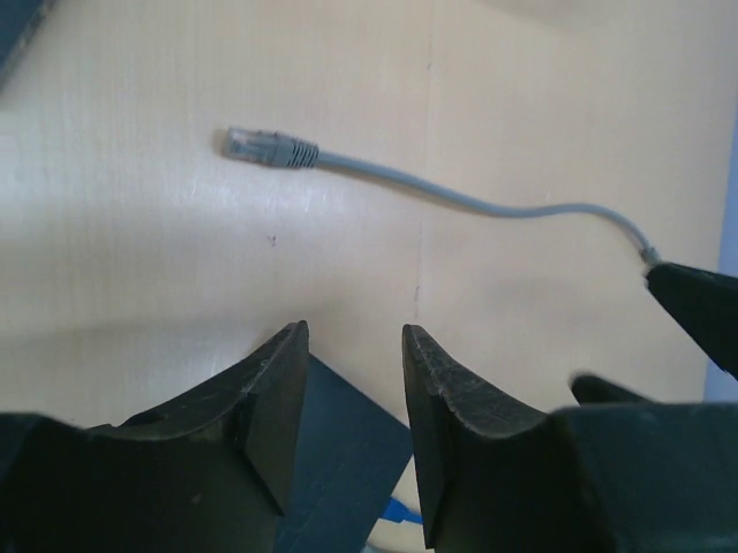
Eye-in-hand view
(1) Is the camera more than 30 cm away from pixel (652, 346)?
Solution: yes
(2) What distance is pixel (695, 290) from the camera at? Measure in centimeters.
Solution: about 19.0 cm
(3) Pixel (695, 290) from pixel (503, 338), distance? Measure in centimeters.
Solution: about 15.9 cm
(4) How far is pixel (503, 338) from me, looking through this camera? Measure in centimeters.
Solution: about 34.0 cm
